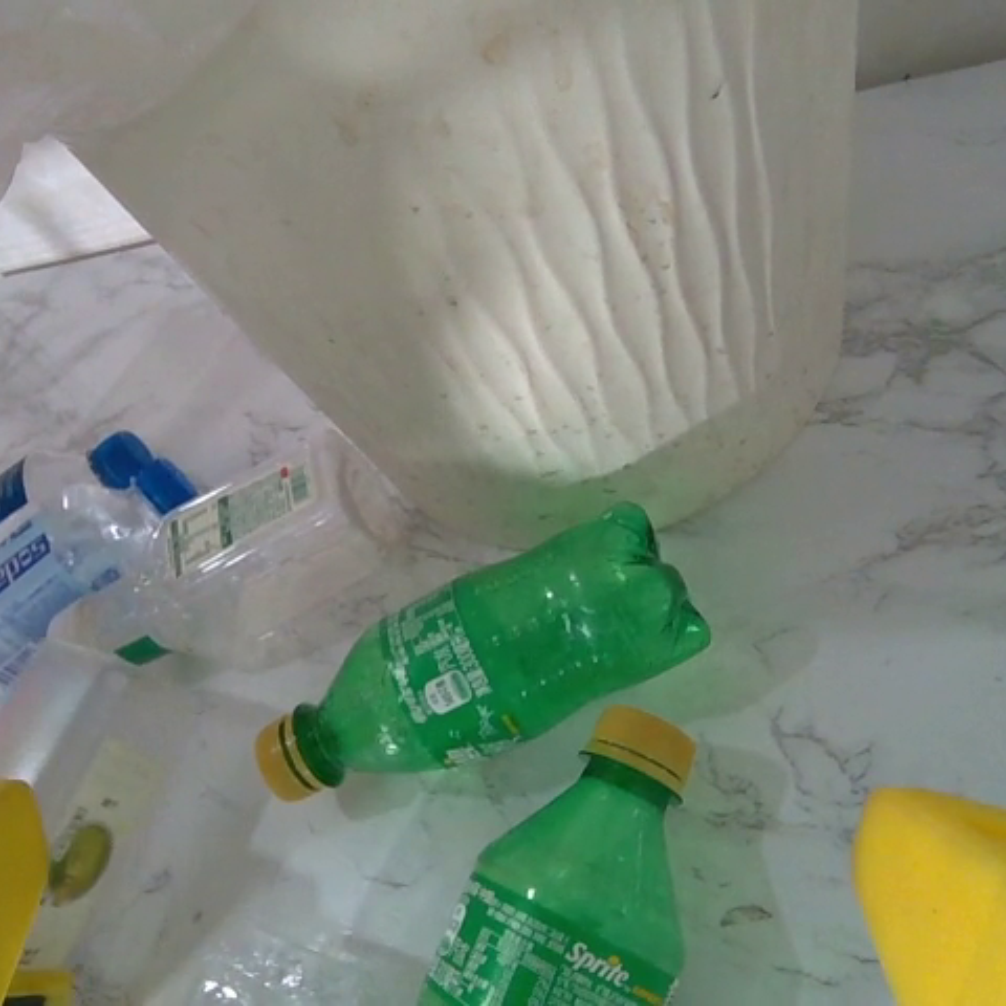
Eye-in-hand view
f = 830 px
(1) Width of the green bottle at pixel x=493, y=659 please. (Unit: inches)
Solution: Approximately 2.2 inches
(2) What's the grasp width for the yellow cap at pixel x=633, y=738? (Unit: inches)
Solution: Approximately 0.7 inches
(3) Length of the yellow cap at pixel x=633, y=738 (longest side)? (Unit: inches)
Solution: Approximately 1.1 inches
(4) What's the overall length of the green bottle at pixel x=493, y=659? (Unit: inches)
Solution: Approximately 6.2 inches
